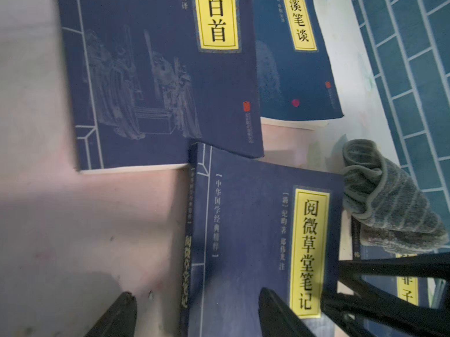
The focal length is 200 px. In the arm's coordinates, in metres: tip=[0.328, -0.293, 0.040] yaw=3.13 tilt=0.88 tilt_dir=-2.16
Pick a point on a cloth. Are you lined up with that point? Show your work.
Cloth: pixel (387, 204)
Where the gripper would land if lowered vertically: (182, 286)
Offset right in the image ≈ 0.237 m
Offset up in the image ≈ 0.054 m
Image right, in the arm's axes = (cos(yaw), sin(yaw)) = (cos(3.13), sin(3.13)) = (-1.000, 0.012)
Image up, in the arm's axes = (-sin(yaw), cos(yaw)) = (-0.012, -1.000)
Move = offset right · image right + offset up · image up = 0.237 · (-1.000, 0.012) + 0.054 · (-0.012, -1.000) = (-0.238, -0.051) m
Goal = tip + move = (0.328, -0.293) + (-0.238, -0.051) = (0.090, -0.344) m
Distance to move = √((-0.238)² + (-0.051)²) = 0.243 m
Lined up (within 0.02 m)? 0.243 ≥ 0.02, so no
